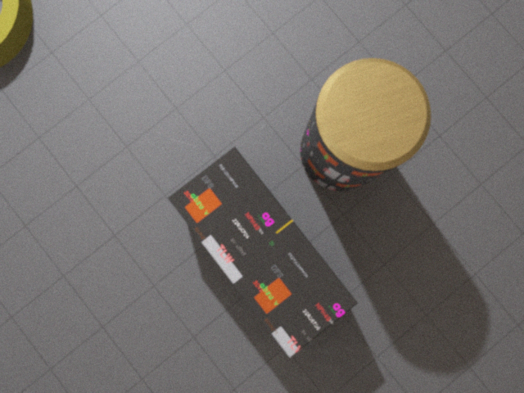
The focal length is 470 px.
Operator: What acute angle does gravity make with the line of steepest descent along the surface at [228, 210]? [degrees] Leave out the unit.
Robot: 90
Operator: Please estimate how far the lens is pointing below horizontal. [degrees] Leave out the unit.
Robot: 85
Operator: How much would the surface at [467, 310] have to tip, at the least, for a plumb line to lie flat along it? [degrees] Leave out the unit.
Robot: 90
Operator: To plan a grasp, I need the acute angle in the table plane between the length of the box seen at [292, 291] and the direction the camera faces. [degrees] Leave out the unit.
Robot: 38
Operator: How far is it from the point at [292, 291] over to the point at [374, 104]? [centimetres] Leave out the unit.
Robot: 13.6
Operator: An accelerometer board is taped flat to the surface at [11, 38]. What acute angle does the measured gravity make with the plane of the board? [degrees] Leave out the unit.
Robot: 1
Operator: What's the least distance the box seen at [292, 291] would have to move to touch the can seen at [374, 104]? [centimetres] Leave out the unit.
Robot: 3.6
